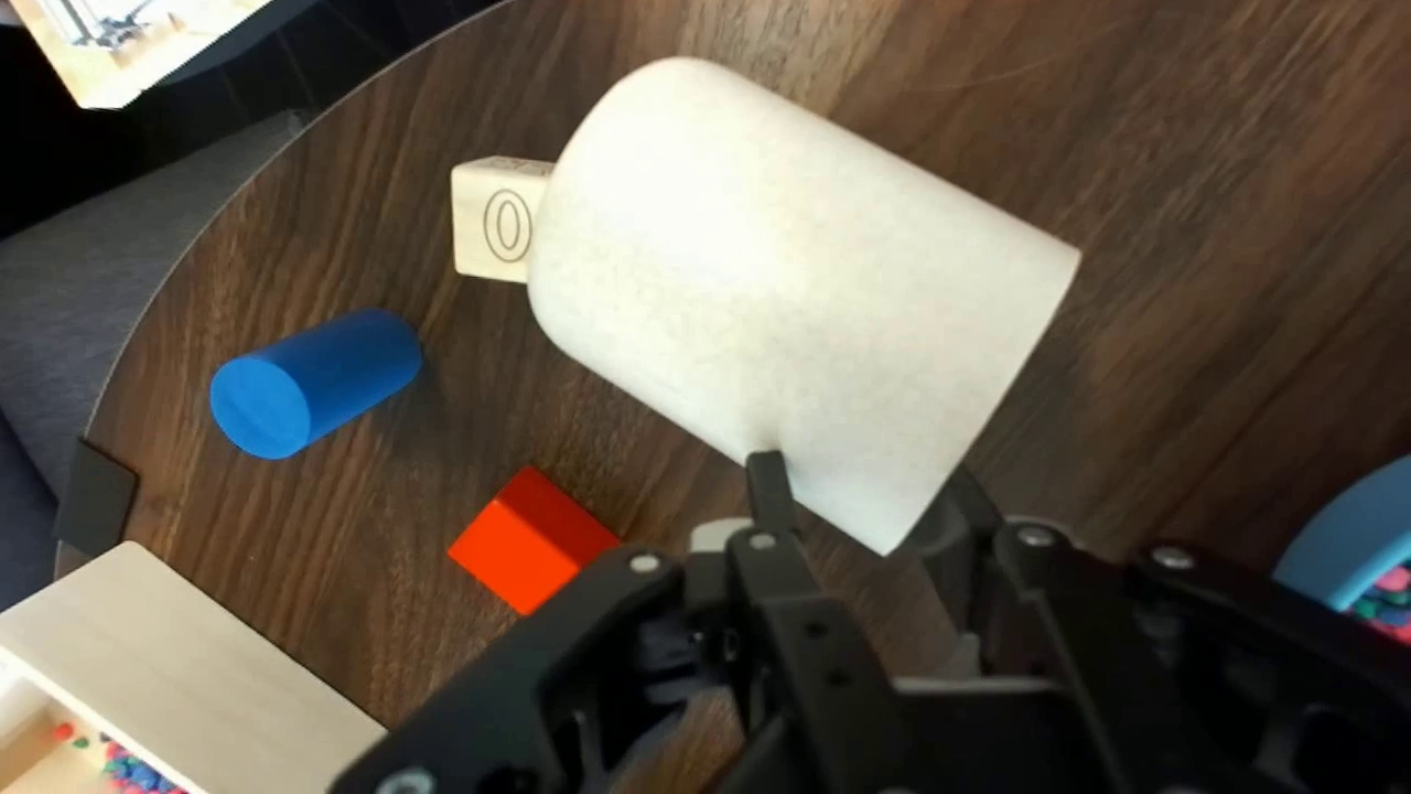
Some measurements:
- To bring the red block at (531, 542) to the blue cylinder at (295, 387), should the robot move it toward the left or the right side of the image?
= left
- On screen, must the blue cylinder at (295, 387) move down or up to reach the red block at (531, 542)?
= down
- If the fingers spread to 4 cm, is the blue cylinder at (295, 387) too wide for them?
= No.
